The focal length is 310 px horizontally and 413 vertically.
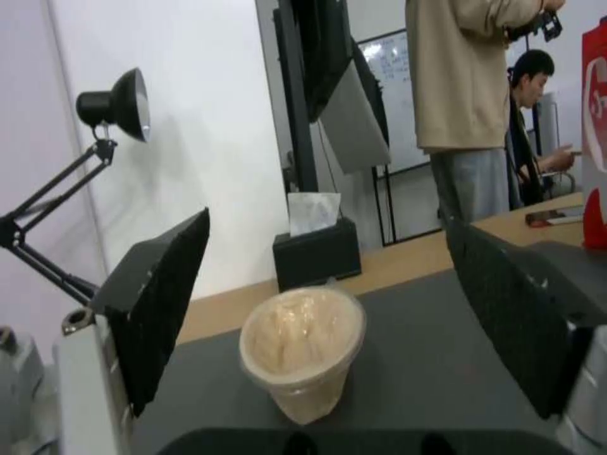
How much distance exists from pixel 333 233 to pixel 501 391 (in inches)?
17.28

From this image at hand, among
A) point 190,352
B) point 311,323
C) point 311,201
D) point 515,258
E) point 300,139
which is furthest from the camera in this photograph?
point 300,139

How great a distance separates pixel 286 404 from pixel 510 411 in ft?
0.705

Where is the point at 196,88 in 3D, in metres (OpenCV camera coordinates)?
(-0.289, -0.286, 0.837)

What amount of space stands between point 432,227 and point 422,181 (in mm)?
365

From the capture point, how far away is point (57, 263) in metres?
0.824

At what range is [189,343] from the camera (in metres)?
0.587

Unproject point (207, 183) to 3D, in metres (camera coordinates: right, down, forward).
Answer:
(-0.266, -0.093, 0.858)

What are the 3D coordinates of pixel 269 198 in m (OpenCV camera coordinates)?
(-0.095, -0.063, 0.864)

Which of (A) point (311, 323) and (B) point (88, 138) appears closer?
(A) point (311, 323)

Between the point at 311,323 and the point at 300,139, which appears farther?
the point at 300,139

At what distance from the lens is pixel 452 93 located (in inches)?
48.35

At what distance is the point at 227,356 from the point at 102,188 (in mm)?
607

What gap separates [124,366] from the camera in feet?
0.253

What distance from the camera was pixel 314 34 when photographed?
90.1 centimetres

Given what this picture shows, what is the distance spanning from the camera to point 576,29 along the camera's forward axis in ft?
9.585

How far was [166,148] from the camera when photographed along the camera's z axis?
2.783 ft

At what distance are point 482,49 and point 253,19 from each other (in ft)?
2.938

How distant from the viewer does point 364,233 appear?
10.762 ft

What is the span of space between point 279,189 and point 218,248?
0.215 metres

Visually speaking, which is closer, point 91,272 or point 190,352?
point 190,352

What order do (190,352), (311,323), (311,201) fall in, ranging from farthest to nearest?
(311,201), (190,352), (311,323)

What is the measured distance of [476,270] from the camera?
10.9 cm
